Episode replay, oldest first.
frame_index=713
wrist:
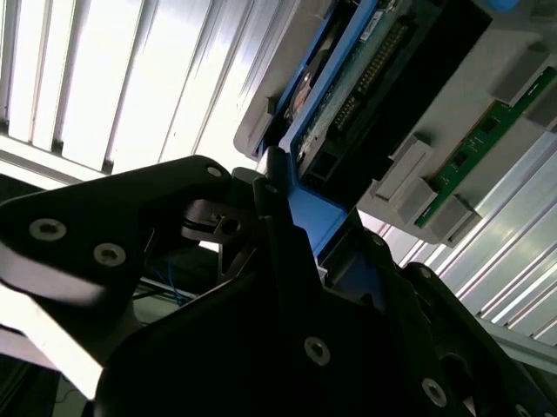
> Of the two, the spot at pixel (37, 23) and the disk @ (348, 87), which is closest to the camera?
The disk @ (348, 87) sits closer.
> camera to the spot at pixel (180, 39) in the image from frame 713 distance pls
It's roughly 9.1 in from the lens.
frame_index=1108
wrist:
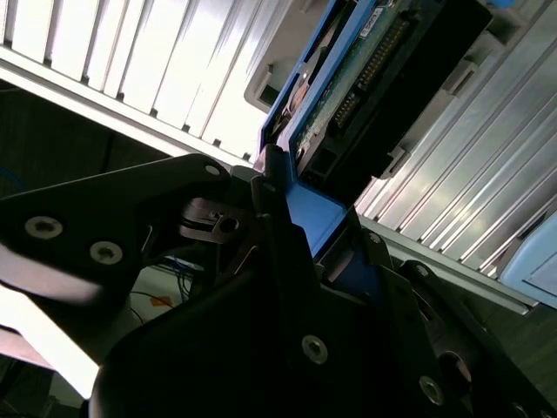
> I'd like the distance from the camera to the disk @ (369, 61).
Depth: 4.7 in.
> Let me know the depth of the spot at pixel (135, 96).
Roughly 15.4 in from the viewpoint.
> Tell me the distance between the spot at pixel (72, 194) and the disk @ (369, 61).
4.0 in or so.
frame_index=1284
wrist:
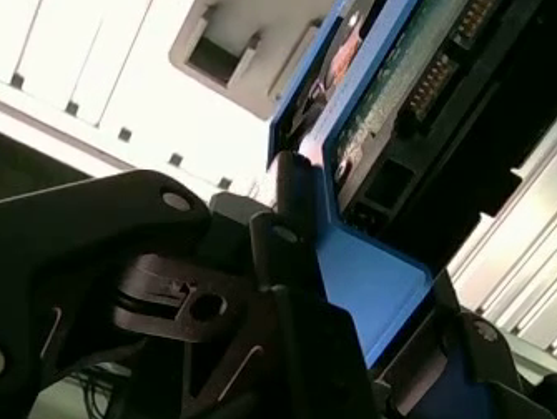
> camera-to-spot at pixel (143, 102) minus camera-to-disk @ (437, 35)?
13.6 in, approximately.
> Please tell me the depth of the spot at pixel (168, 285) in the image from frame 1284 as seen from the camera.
4.2 in from the camera.
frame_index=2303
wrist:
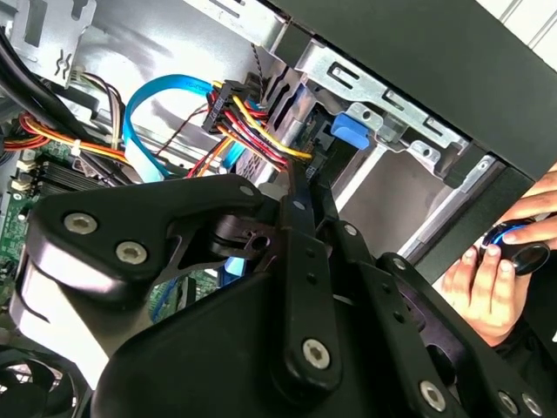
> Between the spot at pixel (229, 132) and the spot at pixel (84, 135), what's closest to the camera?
Should be the spot at pixel (229, 132).
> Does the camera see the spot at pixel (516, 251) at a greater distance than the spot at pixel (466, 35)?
yep
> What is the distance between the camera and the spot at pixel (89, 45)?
Roughly 10.3 in.
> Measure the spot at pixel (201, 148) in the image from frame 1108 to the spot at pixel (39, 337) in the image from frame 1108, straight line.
My estimate is 14.6 in.
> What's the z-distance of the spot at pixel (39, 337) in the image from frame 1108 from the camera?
It's roughly 2.7 in from the lens.
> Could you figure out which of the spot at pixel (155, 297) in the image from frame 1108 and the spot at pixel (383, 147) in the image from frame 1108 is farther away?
My answer is the spot at pixel (155, 297) in the image from frame 1108.
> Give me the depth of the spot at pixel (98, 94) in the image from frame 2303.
11.1 in from the camera.
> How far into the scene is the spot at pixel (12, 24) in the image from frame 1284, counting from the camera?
It's roughly 17.9 in from the lens.
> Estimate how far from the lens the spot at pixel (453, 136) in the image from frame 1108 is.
Somewhere near 16.5 in.
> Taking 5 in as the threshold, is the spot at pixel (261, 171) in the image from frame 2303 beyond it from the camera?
yep
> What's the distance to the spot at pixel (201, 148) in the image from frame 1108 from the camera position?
Around 16.7 in.
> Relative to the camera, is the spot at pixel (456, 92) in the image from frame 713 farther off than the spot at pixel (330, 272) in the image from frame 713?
yep
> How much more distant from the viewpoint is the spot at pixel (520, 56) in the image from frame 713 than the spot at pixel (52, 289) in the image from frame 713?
Close to 6.5 in.
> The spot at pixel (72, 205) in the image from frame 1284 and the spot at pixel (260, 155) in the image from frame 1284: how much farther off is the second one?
About 15.3 in.
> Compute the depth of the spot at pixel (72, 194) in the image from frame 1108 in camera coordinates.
Close to 3.1 in.
